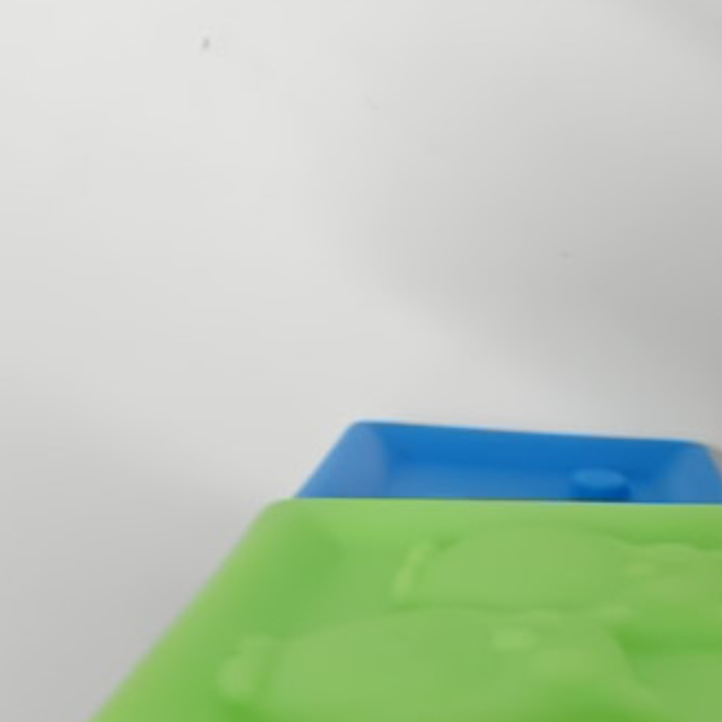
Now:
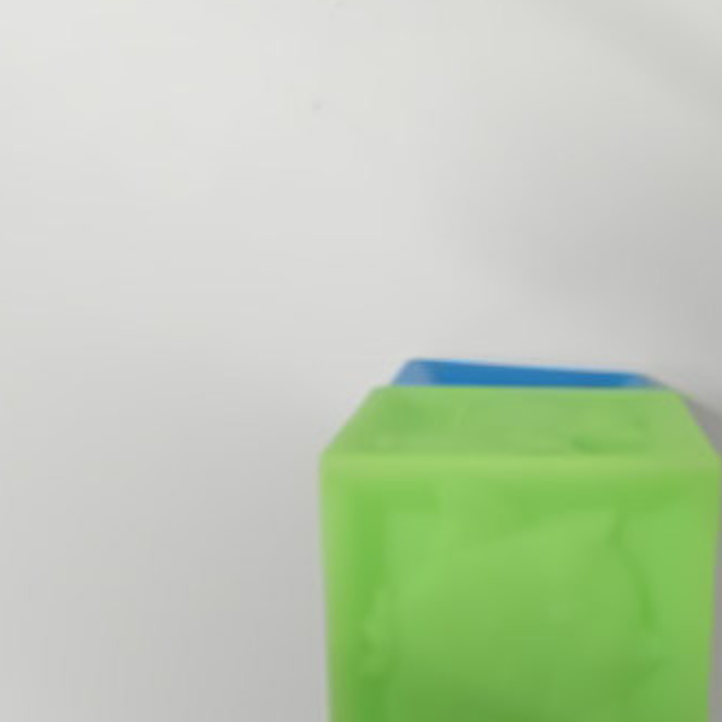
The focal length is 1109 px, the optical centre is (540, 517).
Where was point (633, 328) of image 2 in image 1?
[688, 380]
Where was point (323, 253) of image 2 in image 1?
[220, 267]
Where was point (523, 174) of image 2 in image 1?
[524, 147]
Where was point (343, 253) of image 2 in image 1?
[250, 268]
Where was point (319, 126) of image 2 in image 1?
[209, 72]
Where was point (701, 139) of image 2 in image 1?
out of view
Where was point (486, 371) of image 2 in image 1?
[468, 445]
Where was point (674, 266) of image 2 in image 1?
out of view
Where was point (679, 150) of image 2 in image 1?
out of view
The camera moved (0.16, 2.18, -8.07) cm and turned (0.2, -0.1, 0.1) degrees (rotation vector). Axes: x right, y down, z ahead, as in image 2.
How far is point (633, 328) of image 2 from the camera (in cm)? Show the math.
Match in image 1: (688, 380)
Lens distortion: small
With the camera's turn undone = (688, 380) rotated by (-0.2, 0.1, -0.1) degrees = (690, 384)
Shift in x = 690 - 633 = 57 px
Pixels from centre = 690 - 540 = 150 px
Depth = (focal length * move right - pixels from centre * move ahead) / shift = (1109 * 0.16 - 150 * (-8.07)) / 57 = (177.44 - (-1210.5)) / 57 = 1387.94 / 57 = 24.3 cm
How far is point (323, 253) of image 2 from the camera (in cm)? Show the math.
Match in image 1: (220, 267)
Lens distortion: small
With the camera's turn undone = (220, 267) rotated by (-0.2, 0.1, -0.1) degrees = (222, 272)
Shift in x = 222 - 323 = -101 px
Pixels from centre = 222 - 540 = -318 px
Depth = (focal length * move right - pixels from centre * move ahead) / shift = (1109 * 0.16 - (-318) * (-8.07)) / (-101) = (177.44 - 2566.26) / (-101) = -2388.82 / (-101) = 23.7 cm
